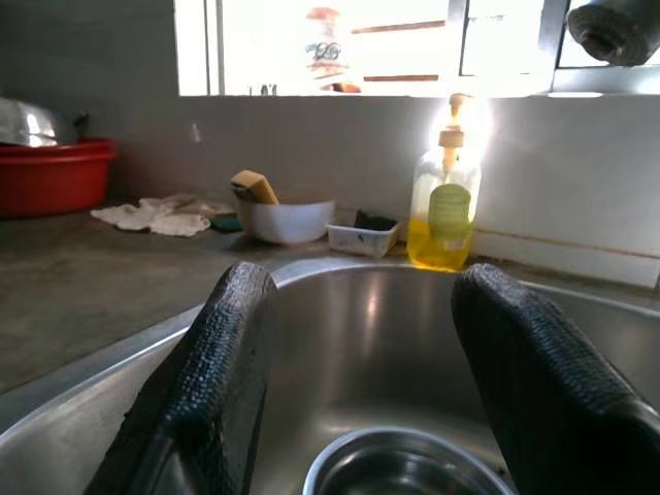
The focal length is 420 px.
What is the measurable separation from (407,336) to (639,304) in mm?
226

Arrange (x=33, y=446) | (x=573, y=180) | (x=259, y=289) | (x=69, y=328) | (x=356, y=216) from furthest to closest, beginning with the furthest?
1. (x=356, y=216)
2. (x=573, y=180)
3. (x=69, y=328)
4. (x=33, y=446)
5. (x=259, y=289)

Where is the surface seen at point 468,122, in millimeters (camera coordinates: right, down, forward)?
(148, -128, 445)

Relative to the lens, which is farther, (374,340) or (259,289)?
(374,340)

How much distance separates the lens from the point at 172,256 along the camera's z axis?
488 millimetres

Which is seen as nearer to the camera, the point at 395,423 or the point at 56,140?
the point at 395,423

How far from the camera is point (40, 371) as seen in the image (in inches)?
10.18

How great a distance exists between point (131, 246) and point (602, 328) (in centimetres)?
52.9

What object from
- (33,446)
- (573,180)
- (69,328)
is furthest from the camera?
(573,180)

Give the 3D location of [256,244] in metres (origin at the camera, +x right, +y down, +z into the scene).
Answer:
(-0.094, 0.003, 0.537)

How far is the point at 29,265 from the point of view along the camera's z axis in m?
0.443

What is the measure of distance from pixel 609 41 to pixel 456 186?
22.8cm

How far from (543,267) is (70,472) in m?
0.469

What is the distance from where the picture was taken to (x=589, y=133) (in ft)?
1.409

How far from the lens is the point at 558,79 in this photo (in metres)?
0.483

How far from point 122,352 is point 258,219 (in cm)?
26.4

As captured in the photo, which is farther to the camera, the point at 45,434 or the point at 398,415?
the point at 398,415

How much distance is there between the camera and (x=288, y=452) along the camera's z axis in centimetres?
42.0

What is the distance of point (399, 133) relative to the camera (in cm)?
53.2

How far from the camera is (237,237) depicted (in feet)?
1.857

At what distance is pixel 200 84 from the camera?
30.47 inches

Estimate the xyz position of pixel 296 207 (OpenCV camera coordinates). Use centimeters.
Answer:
(-4.0, -4.2, 50.7)

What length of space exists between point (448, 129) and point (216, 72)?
534 millimetres
